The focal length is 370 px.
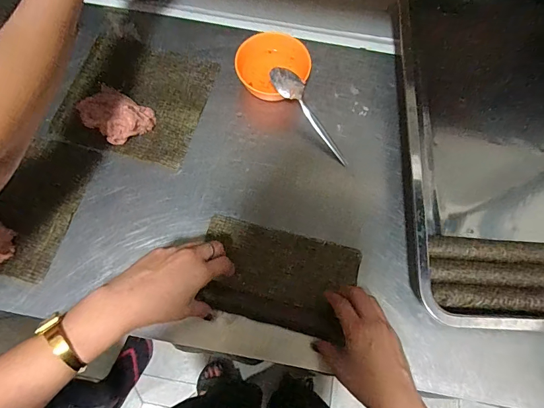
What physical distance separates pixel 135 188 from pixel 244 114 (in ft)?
0.607

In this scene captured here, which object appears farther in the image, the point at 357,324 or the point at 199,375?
the point at 199,375

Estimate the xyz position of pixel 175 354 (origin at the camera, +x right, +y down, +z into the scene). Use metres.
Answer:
(-0.299, 0.467, 1.163)

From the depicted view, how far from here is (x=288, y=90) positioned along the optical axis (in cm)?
50.8

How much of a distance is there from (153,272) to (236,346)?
0.152m

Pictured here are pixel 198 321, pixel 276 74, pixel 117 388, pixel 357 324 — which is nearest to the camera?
pixel 357 324

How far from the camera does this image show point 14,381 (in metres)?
0.281

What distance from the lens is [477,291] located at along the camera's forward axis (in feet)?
1.471

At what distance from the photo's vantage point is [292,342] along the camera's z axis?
0.452 meters

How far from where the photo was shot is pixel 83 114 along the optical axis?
51.7 centimetres

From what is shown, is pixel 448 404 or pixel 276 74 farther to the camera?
pixel 448 404

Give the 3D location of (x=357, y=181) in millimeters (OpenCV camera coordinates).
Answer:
(119, -32, 520)

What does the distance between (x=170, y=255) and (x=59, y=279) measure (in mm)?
180

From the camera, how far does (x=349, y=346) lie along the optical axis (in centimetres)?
37.1

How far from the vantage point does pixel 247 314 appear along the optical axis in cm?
46.2

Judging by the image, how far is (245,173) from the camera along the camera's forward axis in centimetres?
52.1

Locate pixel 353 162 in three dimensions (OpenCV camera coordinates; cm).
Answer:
(11.6, -6.0, 53.1)

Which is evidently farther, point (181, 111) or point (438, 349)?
point (181, 111)

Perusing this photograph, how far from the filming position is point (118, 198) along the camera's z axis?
1.636 ft

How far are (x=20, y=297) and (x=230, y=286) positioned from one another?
250 mm

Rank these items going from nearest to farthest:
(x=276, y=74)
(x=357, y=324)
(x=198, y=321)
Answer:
(x=357, y=324) < (x=198, y=321) < (x=276, y=74)

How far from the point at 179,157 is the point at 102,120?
118 mm

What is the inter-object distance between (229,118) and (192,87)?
0.246 ft
